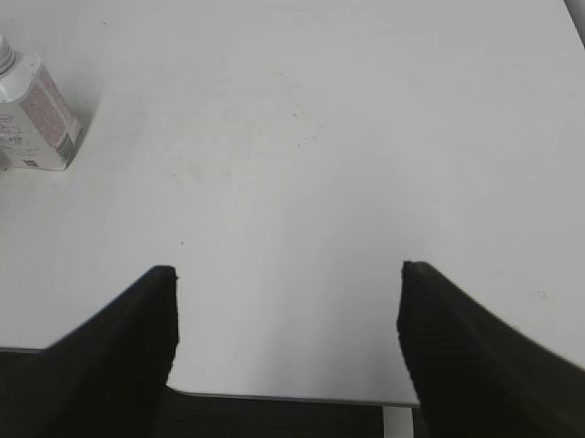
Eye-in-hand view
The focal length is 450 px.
### From the camera's view, which way, left or right, would the gripper need to slide to meet the small white squarish plastic bottle at (39,128)?
Left

### After a quarter turn clockwise of the image, which of the small white squarish plastic bottle at (39,128) or the cap at (6,54) lies closer to the left edge?
The small white squarish plastic bottle

### Which of the small white squarish plastic bottle at (39,128) or the cap at (6,54) would a wiper moving upward from the image's bottom border reach sooner?
The small white squarish plastic bottle

